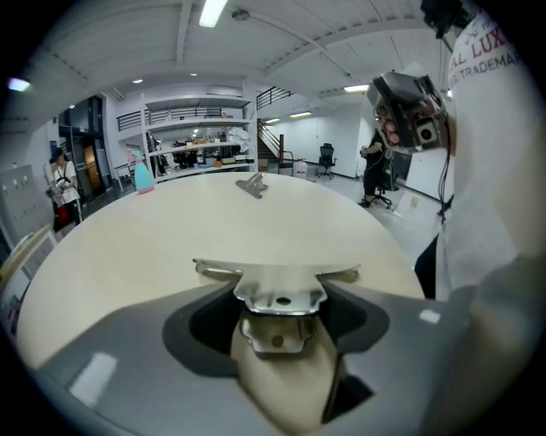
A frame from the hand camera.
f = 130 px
How much farther from the viewer is the surface at (161, 179) than the surface at (361, 278)? No need to be exact.
=> That's about 1.63 m.
Length of the straight line joining the surface at (332, 203) and the surface at (170, 268)? No need to be exact.
=> Straight line: 0.36 m.
The surface at (349, 139) from the surface at (286, 235), distance? No need to be exact.
=> About 5.80 m.
Distance from camera: which is greater, the surface at (286, 235) or the surface at (349, 139)?
=> The surface at (349, 139), by depth.
The surface at (332, 203) is how far from the camera? No need to be exact.
=> The depth is 0.32 m.
For the surface at (170, 268) and the surface at (243, 138), whose distance to the camera is larger?
=> I think the surface at (243, 138).
Using depth, how far is the surface at (161, 179) from the surface at (361, 278)? No need to be exact.
=> Looks like 2.72 m.
